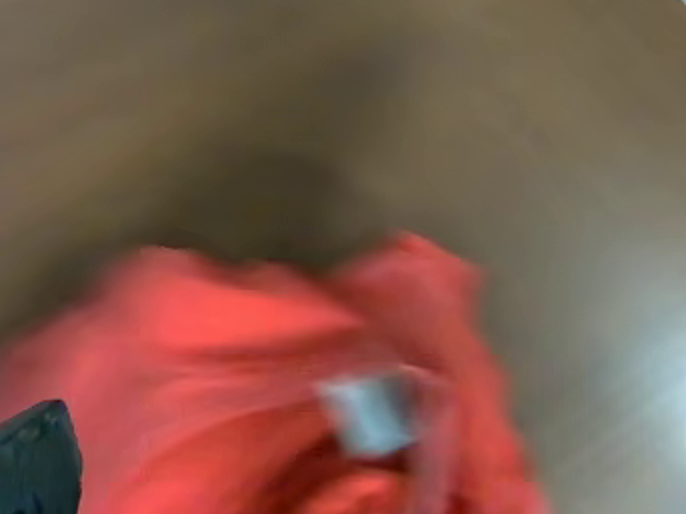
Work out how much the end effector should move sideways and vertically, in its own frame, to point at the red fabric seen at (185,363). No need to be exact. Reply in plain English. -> Move 87 millimetres left and 103 millimetres down.
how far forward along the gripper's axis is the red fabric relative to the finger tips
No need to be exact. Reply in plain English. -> 138 millimetres from the fingertips.
